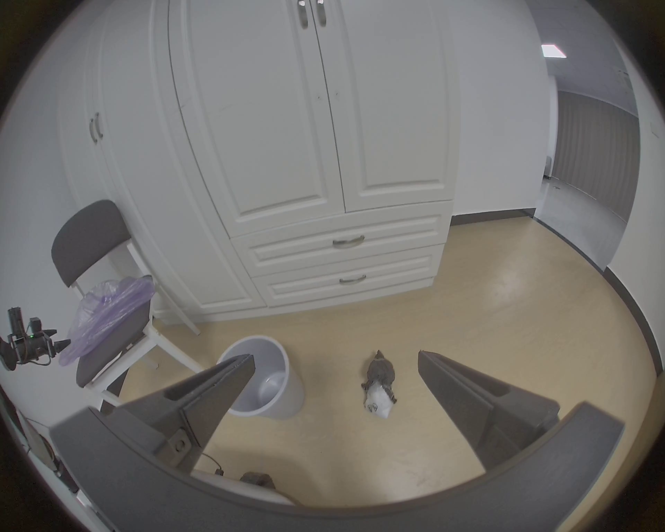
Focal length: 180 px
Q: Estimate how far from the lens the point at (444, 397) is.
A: roughly 6.4 centimetres
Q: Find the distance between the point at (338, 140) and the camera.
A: roughly 42.1 centimetres
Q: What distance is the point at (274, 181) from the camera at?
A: roughly 47.0 centimetres
